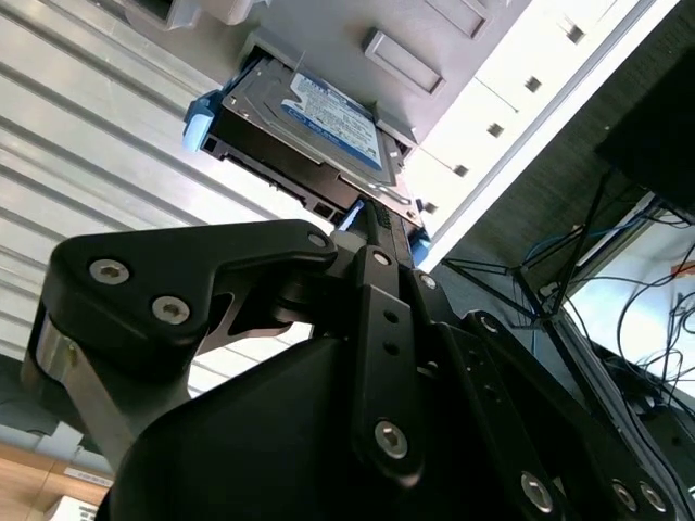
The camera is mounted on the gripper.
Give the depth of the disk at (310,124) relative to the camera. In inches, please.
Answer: Its depth is about 8.1in.
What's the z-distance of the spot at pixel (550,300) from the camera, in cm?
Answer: Estimated at 138.8cm.
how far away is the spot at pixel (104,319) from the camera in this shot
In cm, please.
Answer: About 6.9cm.
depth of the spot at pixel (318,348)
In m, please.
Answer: 0.085m, roughly.
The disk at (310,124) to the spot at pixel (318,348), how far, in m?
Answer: Straight line: 0.145m.
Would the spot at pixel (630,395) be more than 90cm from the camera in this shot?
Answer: Yes
